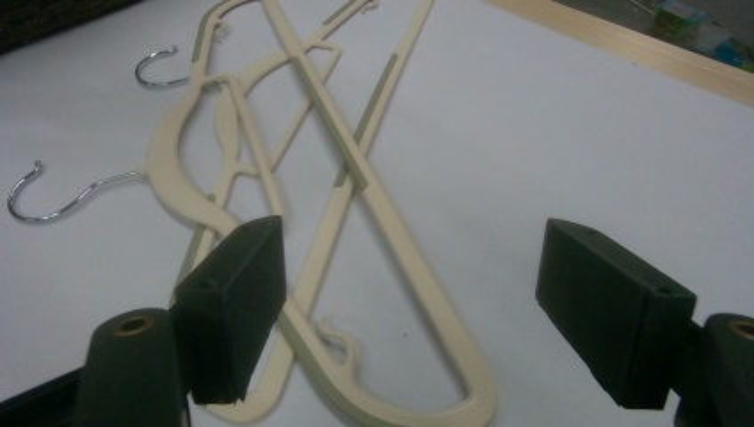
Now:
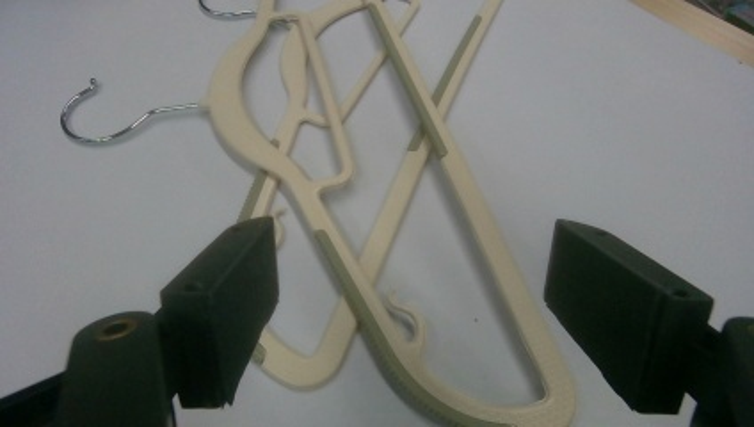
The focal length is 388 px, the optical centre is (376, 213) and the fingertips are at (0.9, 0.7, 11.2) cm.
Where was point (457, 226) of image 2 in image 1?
[383, 250]
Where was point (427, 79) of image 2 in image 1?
[349, 119]
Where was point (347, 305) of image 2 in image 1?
[284, 338]
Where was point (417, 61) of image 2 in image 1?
[339, 104]
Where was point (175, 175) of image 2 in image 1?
[118, 241]
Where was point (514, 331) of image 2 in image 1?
[440, 340]
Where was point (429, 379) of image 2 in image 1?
[361, 396]
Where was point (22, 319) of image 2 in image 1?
out of view
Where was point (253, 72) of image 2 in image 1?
[188, 134]
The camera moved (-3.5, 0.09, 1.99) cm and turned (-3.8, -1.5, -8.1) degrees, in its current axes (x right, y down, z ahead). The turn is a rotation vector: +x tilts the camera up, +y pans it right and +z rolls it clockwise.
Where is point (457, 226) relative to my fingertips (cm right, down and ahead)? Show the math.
Same point in image 1: (383, 250)
Lens distortion: small
Without the rotation = (383, 250) rotated by (3.8, 1.5, 8.1) degrees = (390, 226)
Shift in x = 390 − 457 = -67 px
Pixels from centre = 390 − 376 = 14 px
Depth = (focal length × move right − pixels from centre × move ahead) / shift = (388 × (-3.5) − 14 × 1.99) / (-67) = (-1358 − 27.86) / (-67) = -1385.86 / (-67) = 20.7 cm
Right of the camera = (x − centre x) × depth / focal length = (457 − 376) × 20.7 / 388 = 4.3 cm
Down from the camera = (y − centre y) × depth / focal length = (226 − 213) × 20.7 / 388 = 0.7 cm
Offset = (right, down, depth) − fingertips = (4.3, 0.7, 20.7) − (0.9, 0.7, 11.2) = (3.4, 0.0, 9.5) cm
Would the fingertips close on that exact spot? no
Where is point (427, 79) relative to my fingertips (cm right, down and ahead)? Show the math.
Same point in image 1: (349, 119)
Lens distortion: small
Without the rotation = (349, 119) rotated by (3.8, 1.5, 8.1) degrees = (374, 89)
Shift in x = 374 − 427 = -53 px
Pixels from centre = 374 − 376 = -2 px
Depth = (focal length × move right − pixels from centre × move ahead) / shift = (388 × (-3.5) − (-2) × 1.99) / (-53) = (-1358 − (-3.98)) / (-53) = -1354.02 / (-53) = 25.5 cm
Right of the camera = (x − centre x) × depth / focal length = (427 − 376) × 25.5 / 388 = 3.4 cm
Down from the camera = (y − centre y) × depth / focal length = (79 − 213) × 25.5 / 388 = -8.8 cm
Offset = (right, down, depth) − fingertips = (3.4, -8.8, 25.5) − (0.9, 0.7, 11.2) = (2.5, -9.5, 14.3) cm
Would the fingertips close on that exact spot? no
